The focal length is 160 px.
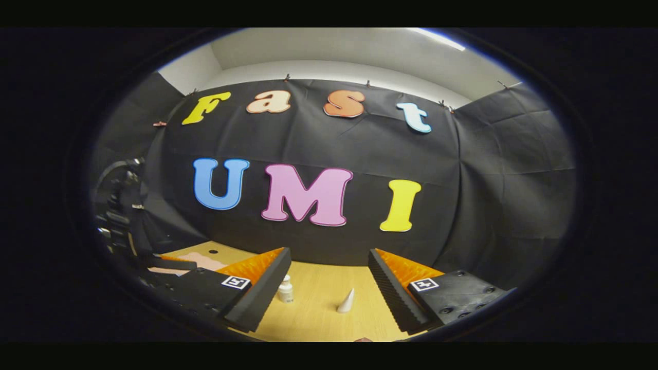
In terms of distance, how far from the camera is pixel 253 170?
653 mm

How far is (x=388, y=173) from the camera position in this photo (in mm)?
663

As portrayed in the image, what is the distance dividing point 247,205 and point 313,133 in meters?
0.491

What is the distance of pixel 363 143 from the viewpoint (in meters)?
0.656

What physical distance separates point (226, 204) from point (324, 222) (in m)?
0.508

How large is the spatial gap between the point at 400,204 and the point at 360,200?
0.652ft

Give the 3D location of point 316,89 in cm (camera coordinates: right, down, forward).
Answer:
(-7.2, -67.6, 64.5)

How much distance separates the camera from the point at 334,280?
61.1 centimetres

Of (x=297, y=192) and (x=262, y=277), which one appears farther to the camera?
(x=297, y=192)

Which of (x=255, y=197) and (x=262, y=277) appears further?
(x=255, y=197)

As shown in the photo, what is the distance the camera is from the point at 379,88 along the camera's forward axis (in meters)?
0.650

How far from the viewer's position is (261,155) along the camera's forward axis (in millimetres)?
651

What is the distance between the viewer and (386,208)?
2.208 feet

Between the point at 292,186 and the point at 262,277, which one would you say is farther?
the point at 292,186

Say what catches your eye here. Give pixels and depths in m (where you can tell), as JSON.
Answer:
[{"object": "tube", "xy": [346, 302], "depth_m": 0.366}, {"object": "bottle", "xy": [285, 289], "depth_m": 0.387}, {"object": "suitcase", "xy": [198, 261]}]

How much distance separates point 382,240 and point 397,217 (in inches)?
5.79

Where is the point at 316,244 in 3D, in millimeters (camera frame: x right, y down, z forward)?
(-57, 248, 689)

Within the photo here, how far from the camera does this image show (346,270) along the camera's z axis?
702 mm
